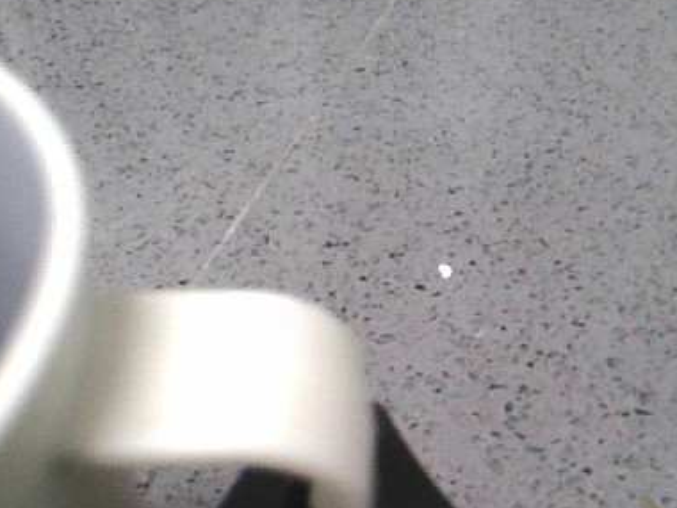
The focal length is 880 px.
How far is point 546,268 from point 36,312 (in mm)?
172

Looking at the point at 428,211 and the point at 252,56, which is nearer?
the point at 428,211

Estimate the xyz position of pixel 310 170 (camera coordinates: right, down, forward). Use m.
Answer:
(-0.009, -0.026, 0.269)

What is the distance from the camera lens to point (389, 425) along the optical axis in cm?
11.2

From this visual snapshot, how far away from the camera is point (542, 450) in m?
0.193

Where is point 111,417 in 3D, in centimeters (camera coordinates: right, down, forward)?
(-2.1, 1.5, 8.3)

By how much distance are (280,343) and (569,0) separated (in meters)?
0.292

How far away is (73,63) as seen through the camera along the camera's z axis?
1.054 feet

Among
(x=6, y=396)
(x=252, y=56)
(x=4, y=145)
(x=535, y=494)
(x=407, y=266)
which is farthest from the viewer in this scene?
(x=252, y=56)

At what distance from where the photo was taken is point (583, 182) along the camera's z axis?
0.261 metres

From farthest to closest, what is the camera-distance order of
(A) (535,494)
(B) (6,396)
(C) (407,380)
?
(C) (407,380) → (A) (535,494) → (B) (6,396)

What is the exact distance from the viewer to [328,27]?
0.337 m

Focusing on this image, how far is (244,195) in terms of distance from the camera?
0.260m

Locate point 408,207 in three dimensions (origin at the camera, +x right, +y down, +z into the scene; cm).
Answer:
(2.0, -1.3, 25.4)

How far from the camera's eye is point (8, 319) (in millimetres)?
117

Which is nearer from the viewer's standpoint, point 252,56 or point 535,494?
point 535,494

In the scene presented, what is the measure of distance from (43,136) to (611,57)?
0.255 m

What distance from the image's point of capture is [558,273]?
233 mm

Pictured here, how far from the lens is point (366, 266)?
0.236 meters

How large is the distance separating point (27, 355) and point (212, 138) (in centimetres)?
20.9

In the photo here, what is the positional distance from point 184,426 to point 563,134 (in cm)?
22.1

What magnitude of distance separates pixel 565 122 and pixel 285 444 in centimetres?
22.3

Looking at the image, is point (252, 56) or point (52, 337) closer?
point (52, 337)
